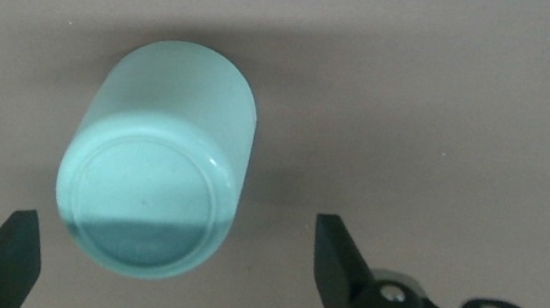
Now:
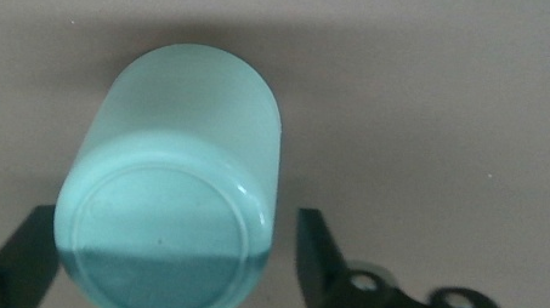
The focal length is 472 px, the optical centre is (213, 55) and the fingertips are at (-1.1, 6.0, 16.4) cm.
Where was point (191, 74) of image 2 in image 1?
[173, 65]
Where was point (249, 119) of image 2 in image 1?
[223, 103]
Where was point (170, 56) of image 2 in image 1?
[156, 51]
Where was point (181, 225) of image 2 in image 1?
[161, 188]
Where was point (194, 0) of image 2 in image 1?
[177, 2]
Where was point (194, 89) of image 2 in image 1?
[175, 78]
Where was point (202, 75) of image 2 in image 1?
[183, 66]
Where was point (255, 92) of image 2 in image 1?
[231, 81]
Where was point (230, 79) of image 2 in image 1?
[208, 70]
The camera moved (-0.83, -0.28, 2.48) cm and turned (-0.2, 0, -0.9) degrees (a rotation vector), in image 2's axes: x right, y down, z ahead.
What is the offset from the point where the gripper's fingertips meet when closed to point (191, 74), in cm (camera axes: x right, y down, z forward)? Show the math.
In image 1: (173, 65)
Lens distortion: small
Without the rotation = (173, 65) rotated by (0.2, 0, 0.9) degrees = (173, 63)
Parallax in x = 173 - 191 = -18 px
Pixels from centre = 173 - 213 = -40 px
Depth = (focal length * move right - pixels from centre * move ahead) / parallax = (472 * (-0.83) - (-40) * 2.48) / (-18) = (-391.76 - (-99.2)) / (-18) = -292.56 / (-18) = 16.3 cm
Right of the camera = (x - centre x) * depth / focal length = (191 - 213) * 16.3 / 472 = -0.8 cm
Down from the camera = (y - centre y) * depth / focal length = (74 - 55) * 16.3 / 472 = 0.7 cm
From the fingertips = (right, down, depth) - fingertips = (-0.8, 0.7, 16.3) - (-1.1, 6.0, 16.4) = (0.3, -5.3, -0.1) cm
Between the fingers? no
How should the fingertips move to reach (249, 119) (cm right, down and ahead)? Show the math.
In image 1: (223, 103)
Lens distortion: small
Without the rotation = (223, 103) rotated by (0.2, 0, 0.9) degrees = (222, 101)
Parallax in x = 222 - 249 = -27 px
Pixels from centre = 222 - 213 = 9 px
Depth = (focal length * move right - pixels from centre * move ahead) / parallax = (472 * (-0.83) - 9 * 2.48) / (-27) = (-391.76 - 22.32) / (-27) = -414.08 / (-27) = 15.3 cm
Right of the camera = (x - centre x) * depth / focal length = (249 - 213) * 15.3 / 472 = 1.2 cm
Down from the camera = (y - centre y) * depth / focal length = (119 - 55) * 15.3 / 472 = 2.1 cm
From the fingertips = (right, down, depth) - fingertips = (1.2, 2.1, 15.3) - (-1.1, 6.0, 16.4) = (2.3, -3.9, -1.1) cm
Between the fingers? no
